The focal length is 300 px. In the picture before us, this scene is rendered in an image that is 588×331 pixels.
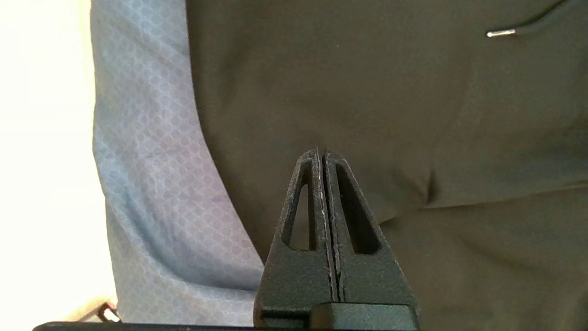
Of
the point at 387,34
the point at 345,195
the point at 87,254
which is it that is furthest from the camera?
the point at 87,254

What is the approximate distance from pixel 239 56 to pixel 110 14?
96 mm

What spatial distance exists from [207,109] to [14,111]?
800 mm

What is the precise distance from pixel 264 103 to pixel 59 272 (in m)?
0.82

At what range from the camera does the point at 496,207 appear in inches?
8.56

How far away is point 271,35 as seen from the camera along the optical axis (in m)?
0.17

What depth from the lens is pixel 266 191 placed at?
0.591 feet

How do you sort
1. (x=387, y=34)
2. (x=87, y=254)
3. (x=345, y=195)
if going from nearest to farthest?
(x=345, y=195)
(x=387, y=34)
(x=87, y=254)

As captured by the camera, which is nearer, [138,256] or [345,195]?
[345,195]

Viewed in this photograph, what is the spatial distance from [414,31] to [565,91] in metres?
0.13

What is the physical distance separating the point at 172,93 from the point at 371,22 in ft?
0.43

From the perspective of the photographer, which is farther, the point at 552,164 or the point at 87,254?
the point at 87,254

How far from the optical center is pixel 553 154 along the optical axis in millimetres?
215

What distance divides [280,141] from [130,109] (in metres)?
0.11

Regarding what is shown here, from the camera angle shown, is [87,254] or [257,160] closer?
[257,160]

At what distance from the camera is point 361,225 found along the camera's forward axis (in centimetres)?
9.3

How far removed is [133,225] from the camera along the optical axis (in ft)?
0.68

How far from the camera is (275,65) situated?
177 mm

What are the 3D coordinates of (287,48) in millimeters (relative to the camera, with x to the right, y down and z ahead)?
(-4, -72, 176)

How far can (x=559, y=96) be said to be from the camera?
20.9 cm

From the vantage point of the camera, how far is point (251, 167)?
0.18 metres

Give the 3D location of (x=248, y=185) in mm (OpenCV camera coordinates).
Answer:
(-27, 9, 178)

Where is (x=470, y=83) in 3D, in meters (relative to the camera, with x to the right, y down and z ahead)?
(0.115, -0.056, 0.194)
